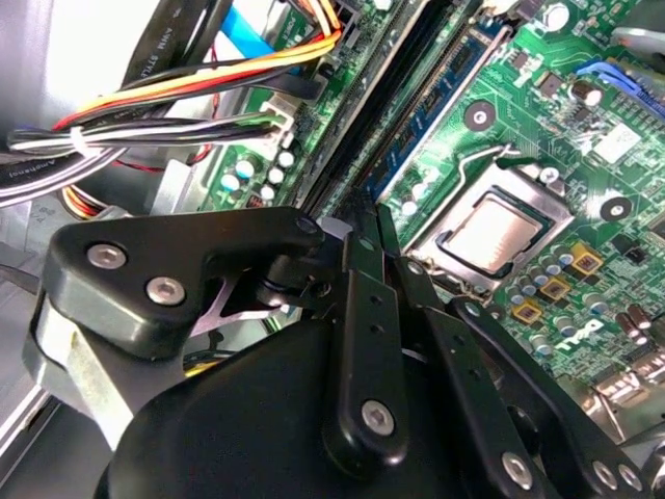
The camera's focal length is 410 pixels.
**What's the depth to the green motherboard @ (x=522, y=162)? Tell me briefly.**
The green motherboard @ (x=522, y=162) sits about 16.5 centimeters away.

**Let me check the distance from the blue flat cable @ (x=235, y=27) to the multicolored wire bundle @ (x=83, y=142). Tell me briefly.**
Around 5.5 centimeters.

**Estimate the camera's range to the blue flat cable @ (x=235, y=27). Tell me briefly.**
The blue flat cable @ (x=235, y=27) sits about 11.4 centimeters away.

